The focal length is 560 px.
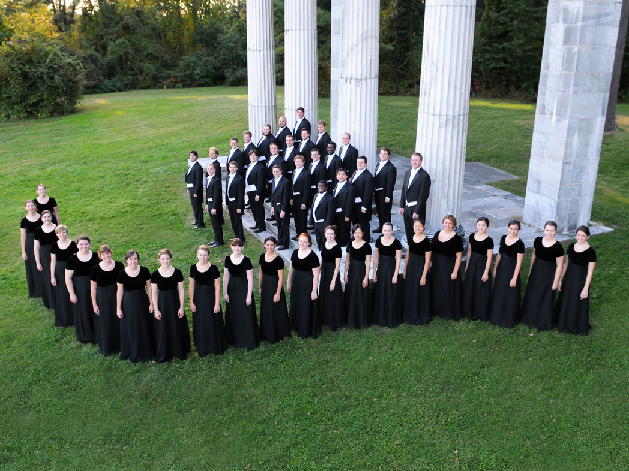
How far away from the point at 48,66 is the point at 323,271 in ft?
68.9

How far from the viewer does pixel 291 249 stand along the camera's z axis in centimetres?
995

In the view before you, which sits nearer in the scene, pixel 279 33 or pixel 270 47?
pixel 270 47

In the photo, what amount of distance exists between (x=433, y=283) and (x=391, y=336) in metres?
0.94

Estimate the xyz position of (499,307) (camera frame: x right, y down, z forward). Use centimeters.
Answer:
(243, 95, 742)

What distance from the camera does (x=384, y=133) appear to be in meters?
20.2

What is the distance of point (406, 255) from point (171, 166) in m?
9.96

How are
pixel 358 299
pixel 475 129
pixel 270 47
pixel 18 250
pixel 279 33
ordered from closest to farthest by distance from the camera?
1. pixel 358 299
2. pixel 18 250
3. pixel 270 47
4. pixel 475 129
5. pixel 279 33

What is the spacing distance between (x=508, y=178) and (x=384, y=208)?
5.76 metres

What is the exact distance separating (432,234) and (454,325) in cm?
193

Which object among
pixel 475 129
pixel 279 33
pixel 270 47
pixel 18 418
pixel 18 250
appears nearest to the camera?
pixel 18 418

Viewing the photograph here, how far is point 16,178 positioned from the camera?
15.2m

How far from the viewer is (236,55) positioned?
3854cm

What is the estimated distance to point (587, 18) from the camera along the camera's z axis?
358 inches

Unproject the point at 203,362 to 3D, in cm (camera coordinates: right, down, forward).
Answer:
(-136, 155, 682)

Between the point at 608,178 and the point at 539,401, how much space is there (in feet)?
32.7

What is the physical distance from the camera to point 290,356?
272 inches

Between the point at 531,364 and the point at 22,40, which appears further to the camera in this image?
the point at 22,40

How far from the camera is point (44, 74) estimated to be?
23.1m

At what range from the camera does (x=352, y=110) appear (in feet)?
33.1

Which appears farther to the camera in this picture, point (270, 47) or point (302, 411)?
point (270, 47)

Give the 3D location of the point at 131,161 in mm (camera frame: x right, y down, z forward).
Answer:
(-5446, -2208, 16630)

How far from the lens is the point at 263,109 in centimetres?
1367
